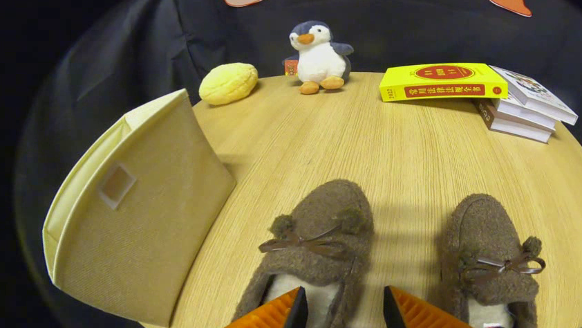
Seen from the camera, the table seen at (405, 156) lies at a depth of 0.300 metres.
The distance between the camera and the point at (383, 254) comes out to 0.200 metres.
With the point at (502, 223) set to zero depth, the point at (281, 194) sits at 0.182 metres.
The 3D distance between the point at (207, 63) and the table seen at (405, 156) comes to 1.011 metres.
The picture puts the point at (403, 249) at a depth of 0.197 metres.
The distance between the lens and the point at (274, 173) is 0.340 metres.
